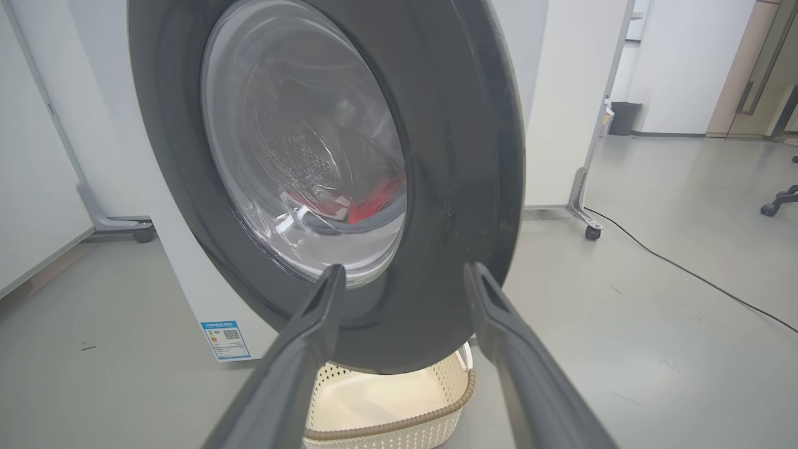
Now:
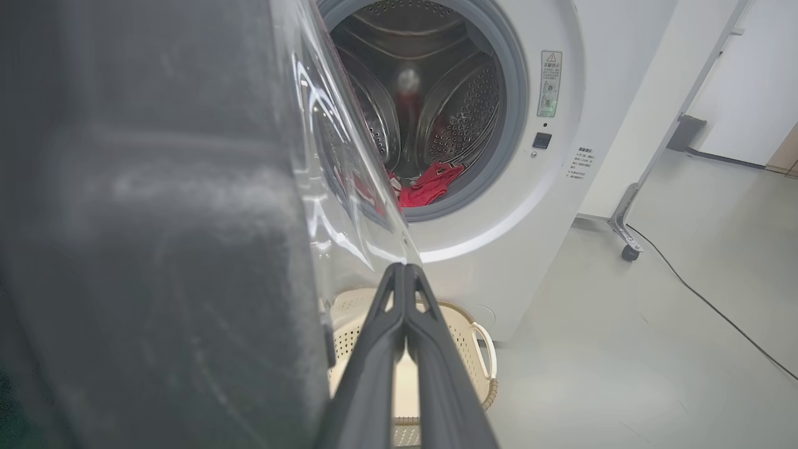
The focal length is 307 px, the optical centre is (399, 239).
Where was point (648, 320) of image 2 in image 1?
[620, 292]
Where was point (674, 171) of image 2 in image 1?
[623, 154]
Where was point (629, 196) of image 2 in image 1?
[579, 180]
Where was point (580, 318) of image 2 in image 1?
[555, 302]
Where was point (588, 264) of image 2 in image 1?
[555, 250]
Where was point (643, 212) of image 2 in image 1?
[599, 195]
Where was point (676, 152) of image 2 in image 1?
[620, 136]
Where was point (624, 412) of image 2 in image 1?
[612, 383]
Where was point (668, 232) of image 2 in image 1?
[626, 208]
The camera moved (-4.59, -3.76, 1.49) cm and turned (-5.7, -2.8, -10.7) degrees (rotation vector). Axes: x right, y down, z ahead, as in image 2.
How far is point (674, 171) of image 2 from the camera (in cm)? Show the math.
In image 1: (623, 154)
Lens distortion: too large to triangulate
Depth by eye ≈ 192.9 cm
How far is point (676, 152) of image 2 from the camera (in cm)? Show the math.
In image 1: (620, 136)
Lens distortion: too large to triangulate
Depth by eye ≈ 236.7 cm
